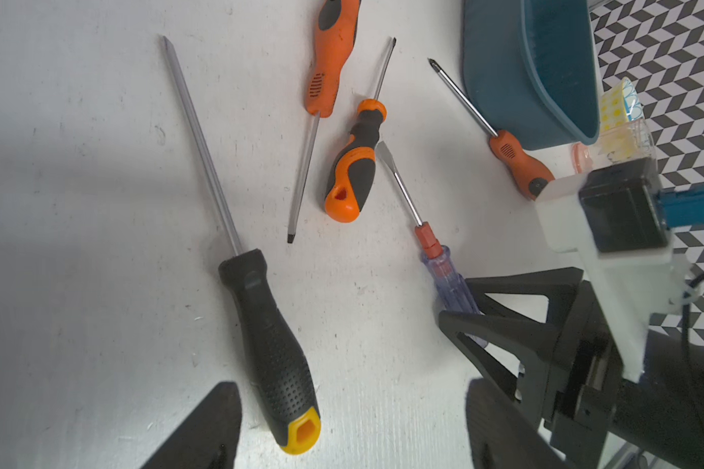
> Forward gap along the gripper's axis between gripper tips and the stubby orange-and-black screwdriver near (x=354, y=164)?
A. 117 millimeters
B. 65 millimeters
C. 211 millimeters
A
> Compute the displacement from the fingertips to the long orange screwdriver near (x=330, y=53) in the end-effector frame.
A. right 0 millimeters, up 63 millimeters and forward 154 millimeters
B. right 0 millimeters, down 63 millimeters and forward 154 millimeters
A
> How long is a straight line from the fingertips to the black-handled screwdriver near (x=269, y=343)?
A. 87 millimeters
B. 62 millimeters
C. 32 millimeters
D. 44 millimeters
B
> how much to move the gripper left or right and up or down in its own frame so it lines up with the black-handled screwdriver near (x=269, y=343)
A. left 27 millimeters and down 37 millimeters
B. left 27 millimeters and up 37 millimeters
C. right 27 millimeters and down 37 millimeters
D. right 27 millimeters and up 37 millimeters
A
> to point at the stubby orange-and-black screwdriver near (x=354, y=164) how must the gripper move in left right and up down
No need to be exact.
Right 14 millimeters and up 11 millimeters.
